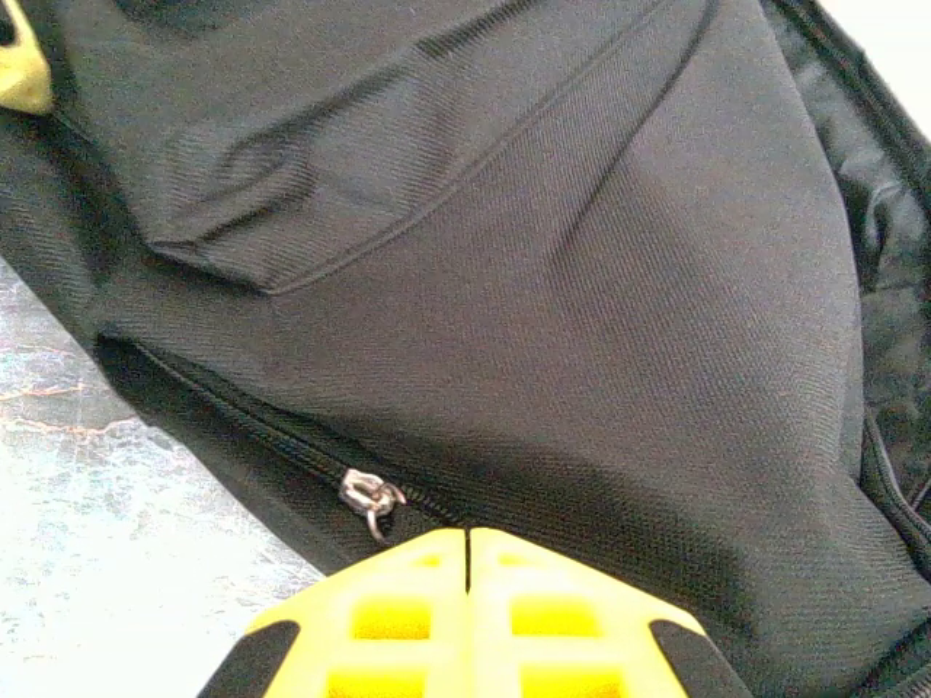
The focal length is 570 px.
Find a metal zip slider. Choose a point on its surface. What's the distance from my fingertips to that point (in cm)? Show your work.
Where the fingertips would meet: at (473, 558), depth ≈ 9.3 cm
Metal zip slider: at (371, 496), depth ≈ 13.2 cm
Forward = object depth − fingertip depth = 13.2 − 9.3 = 3.9 cm
Right of the fingertips ≈ -2.4 cm
Down from the fingertips ≈ 0.0 cm
Distance = √(forward² + right² + down²) = √(3.9² + (-2.4)² + 0.0²) = 4.6 cm
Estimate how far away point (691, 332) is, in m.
0.141
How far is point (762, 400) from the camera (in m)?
0.134
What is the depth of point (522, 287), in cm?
14.7
